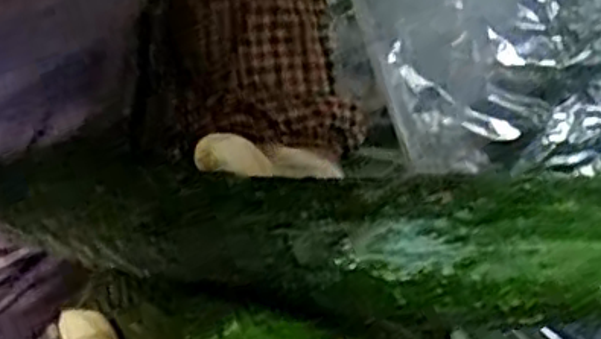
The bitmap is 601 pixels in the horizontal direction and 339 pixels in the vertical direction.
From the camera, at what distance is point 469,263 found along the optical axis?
0.691ft

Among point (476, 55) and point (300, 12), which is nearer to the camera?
point (476, 55)

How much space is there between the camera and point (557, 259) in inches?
7.86

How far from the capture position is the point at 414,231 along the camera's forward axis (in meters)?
0.219

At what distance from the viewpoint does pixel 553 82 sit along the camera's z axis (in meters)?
0.251

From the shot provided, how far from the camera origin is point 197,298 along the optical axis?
265 millimetres

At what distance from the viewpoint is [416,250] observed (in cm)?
21.6

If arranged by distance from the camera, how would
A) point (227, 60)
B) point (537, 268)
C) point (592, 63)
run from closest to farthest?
point (537, 268)
point (592, 63)
point (227, 60)

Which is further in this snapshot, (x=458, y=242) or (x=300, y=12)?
(x=300, y=12)

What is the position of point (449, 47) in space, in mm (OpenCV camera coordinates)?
(44, -36, 257)

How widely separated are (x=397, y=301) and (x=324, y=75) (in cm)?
18.6

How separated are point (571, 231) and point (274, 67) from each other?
0.681ft

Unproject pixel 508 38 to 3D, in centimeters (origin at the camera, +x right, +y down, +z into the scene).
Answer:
(6.0, -3.8, 25.1)

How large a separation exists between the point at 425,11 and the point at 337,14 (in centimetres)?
15.3

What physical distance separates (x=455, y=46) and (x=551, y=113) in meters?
0.034

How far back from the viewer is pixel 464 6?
25.4 centimetres

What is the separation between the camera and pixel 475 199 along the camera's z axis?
0.216m

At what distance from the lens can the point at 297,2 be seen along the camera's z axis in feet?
1.284

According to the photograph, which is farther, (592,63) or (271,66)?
(271,66)

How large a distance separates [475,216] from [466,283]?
17 millimetres

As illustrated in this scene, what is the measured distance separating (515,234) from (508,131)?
5.5cm

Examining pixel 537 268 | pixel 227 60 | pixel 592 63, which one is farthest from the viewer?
pixel 227 60

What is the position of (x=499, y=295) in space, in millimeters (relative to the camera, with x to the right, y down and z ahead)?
(48, 31, 208)
